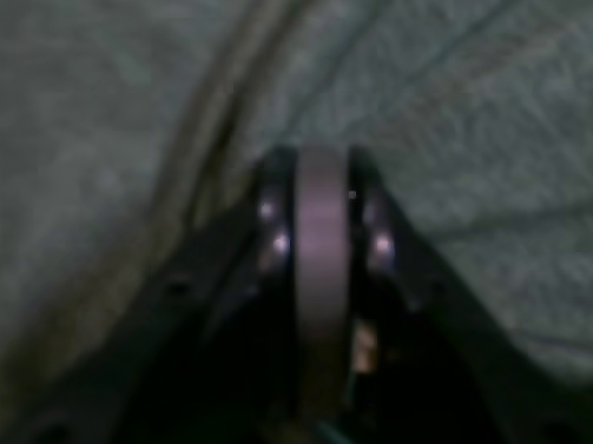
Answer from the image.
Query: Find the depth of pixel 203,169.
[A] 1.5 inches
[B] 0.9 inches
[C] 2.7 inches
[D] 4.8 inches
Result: [D]
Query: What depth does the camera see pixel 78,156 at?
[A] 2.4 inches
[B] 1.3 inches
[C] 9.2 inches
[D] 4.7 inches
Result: [D]
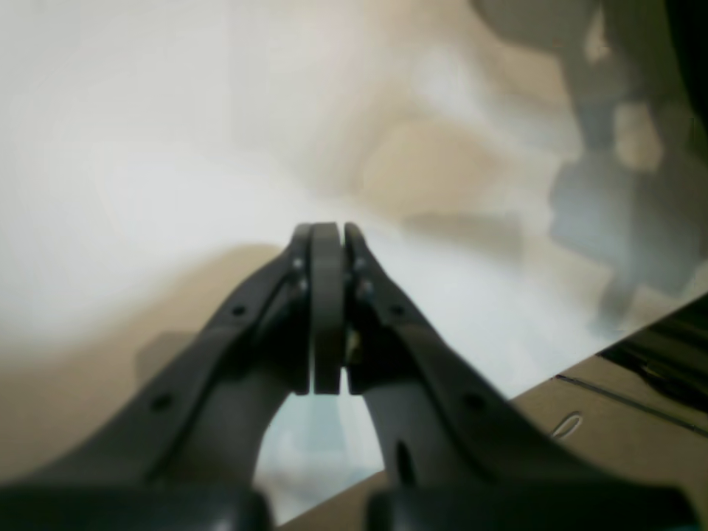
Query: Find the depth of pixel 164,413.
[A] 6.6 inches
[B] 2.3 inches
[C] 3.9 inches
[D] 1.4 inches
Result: [B]
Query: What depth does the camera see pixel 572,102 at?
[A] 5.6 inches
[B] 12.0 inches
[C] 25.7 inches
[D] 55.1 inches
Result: [A]
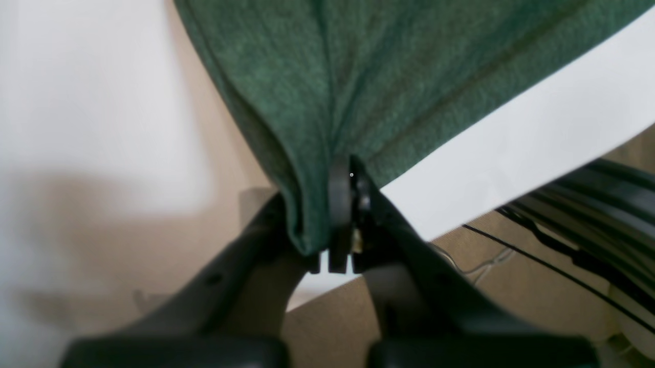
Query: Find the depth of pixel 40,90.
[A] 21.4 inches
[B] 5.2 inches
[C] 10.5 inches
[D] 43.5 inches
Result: [B]
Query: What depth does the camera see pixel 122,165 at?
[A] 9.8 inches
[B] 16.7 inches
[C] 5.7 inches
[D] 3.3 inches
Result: [C]
